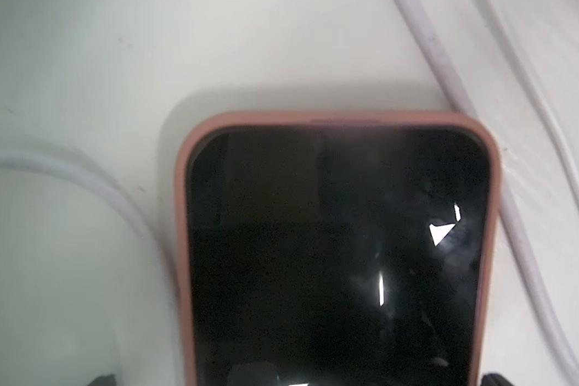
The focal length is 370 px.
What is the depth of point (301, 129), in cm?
7.9
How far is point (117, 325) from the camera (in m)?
0.095
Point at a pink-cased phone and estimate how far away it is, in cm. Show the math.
Pixel: (333, 310)
Edge pixels: (179, 311), (487, 311)
Span in pixels = 487 - 179 = 308 px
Physical span ≈ 7.4 cm
Depth = focal length · physical span / span in pixels = 370 · 7.4 / 308 = 8.9 cm
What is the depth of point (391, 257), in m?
0.086
